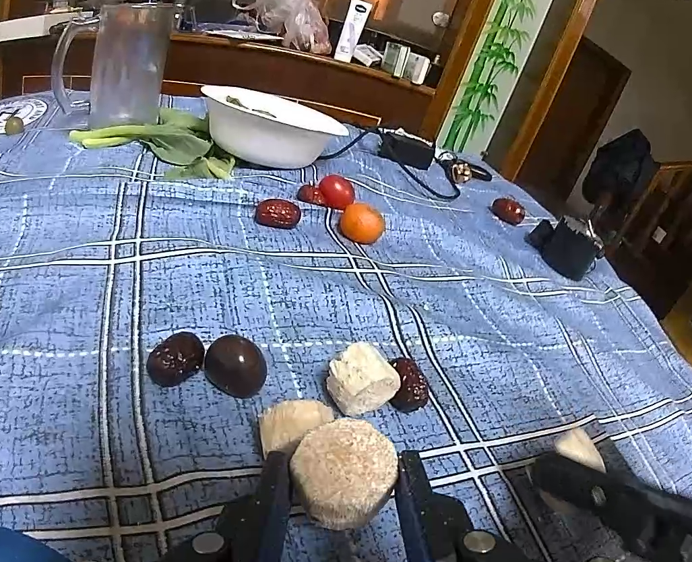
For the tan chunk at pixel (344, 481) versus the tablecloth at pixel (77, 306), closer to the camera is the tan chunk.
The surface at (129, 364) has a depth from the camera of 161 mm.
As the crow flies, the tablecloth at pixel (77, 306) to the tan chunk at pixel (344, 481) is 161 mm.
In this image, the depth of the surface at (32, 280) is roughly 181 mm.
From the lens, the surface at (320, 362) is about 199 mm away.
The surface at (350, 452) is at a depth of 109 mm.
